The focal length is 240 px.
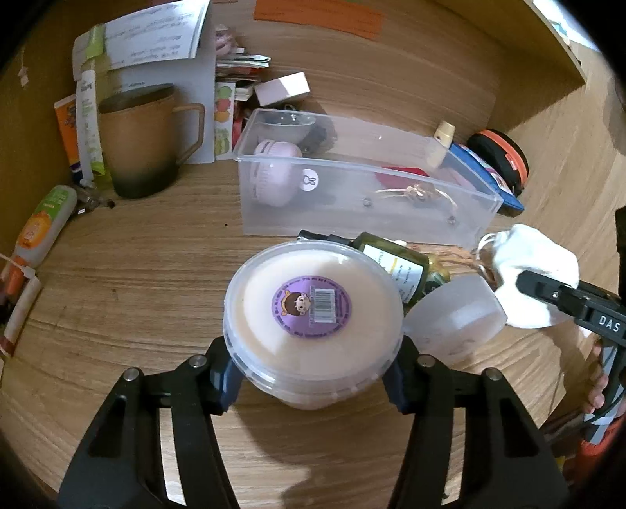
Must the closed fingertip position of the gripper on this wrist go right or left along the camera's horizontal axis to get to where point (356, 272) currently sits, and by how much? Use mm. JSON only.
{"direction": "right", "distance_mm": 18}

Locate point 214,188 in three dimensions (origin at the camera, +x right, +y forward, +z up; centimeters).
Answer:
(-10.9, 24.5, 7.2)

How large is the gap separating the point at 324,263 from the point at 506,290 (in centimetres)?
15.6

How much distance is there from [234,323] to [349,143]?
0.969 feet

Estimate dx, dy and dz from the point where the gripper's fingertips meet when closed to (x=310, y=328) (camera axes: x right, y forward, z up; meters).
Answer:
(-0.001, -0.054, 0.010)

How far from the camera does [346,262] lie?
101mm

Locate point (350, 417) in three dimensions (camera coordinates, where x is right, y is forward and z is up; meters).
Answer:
(0.021, 0.111, -0.093)

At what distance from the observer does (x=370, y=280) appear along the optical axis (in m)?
0.094

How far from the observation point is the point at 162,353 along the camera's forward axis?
117 millimetres

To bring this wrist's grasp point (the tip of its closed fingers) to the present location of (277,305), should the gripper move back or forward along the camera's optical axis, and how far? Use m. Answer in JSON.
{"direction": "back", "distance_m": 0.048}

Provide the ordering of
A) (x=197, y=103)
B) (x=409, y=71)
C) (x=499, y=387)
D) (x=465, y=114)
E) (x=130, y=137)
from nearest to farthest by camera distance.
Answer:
(x=499, y=387) < (x=130, y=137) < (x=197, y=103) < (x=409, y=71) < (x=465, y=114)

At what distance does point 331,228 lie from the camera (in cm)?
20.7

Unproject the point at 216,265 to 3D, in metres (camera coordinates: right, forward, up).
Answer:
(-0.074, 0.173, -0.009)

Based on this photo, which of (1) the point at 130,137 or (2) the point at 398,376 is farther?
(1) the point at 130,137

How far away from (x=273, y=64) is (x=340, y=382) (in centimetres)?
41.7

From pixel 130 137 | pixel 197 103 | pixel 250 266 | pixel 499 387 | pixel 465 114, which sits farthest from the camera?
pixel 465 114

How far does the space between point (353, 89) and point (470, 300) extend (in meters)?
0.390

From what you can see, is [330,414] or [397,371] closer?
[397,371]

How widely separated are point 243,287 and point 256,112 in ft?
0.767

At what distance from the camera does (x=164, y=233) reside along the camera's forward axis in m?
0.186

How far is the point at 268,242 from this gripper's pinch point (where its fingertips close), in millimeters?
90

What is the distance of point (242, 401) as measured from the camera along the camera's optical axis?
0.109 meters

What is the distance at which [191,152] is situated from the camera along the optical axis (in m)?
0.234

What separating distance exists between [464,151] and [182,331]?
0.515 meters

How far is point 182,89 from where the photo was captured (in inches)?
7.98

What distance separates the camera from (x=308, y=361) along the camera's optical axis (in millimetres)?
68

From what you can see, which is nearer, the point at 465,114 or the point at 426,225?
the point at 426,225
